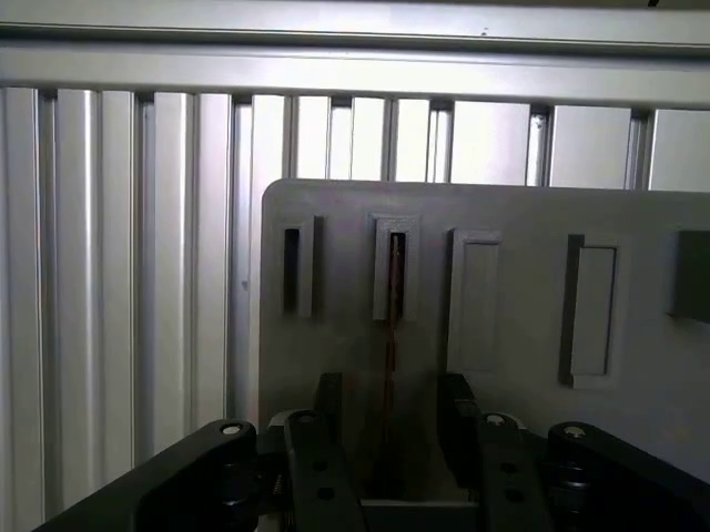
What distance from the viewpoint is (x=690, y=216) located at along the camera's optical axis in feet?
0.54

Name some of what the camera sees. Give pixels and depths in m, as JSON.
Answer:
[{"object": "grey tray", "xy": [511, 232], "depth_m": 0.165}]

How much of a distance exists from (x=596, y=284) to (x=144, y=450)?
19.6 centimetres

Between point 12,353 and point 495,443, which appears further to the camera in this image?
point 12,353

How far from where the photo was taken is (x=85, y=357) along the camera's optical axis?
7.23 inches

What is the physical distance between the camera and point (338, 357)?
0.17 metres

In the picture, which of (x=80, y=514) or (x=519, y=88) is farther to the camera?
(x=519, y=88)

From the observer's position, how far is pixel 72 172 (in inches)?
6.98

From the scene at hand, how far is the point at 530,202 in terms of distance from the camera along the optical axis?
16.5 cm

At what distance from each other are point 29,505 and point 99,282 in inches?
4.11

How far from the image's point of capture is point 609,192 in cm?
16.5

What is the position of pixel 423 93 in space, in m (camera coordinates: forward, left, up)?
(0.171, -0.026, 0.069)

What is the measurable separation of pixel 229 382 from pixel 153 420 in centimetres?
3.7

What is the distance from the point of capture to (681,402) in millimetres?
172

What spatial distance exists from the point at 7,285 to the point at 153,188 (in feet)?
0.24

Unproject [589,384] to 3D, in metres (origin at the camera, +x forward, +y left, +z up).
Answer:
(0.163, -0.088, -0.042)

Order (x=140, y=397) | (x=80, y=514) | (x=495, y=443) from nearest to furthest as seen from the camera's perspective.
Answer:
(x=80, y=514) → (x=495, y=443) → (x=140, y=397)

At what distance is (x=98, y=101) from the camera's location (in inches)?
6.93
